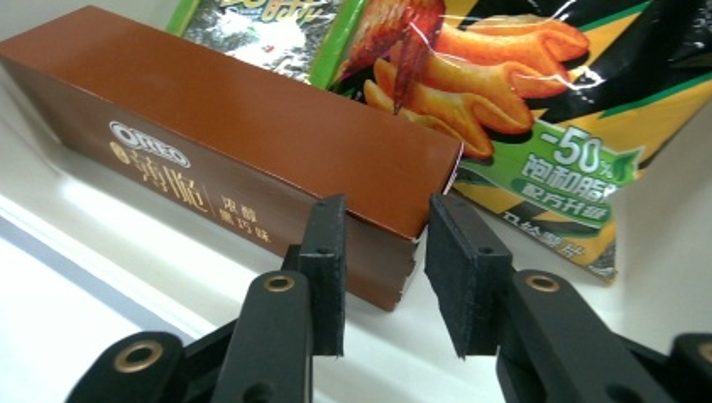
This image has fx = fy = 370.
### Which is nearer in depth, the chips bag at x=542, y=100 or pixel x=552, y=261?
chips bag at x=542, y=100

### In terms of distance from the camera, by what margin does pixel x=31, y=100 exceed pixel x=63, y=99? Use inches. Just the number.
0.9

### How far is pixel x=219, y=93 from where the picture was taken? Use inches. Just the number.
4.9

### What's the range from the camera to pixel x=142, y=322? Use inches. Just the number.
5.2

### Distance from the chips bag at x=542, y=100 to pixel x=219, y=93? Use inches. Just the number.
4.3

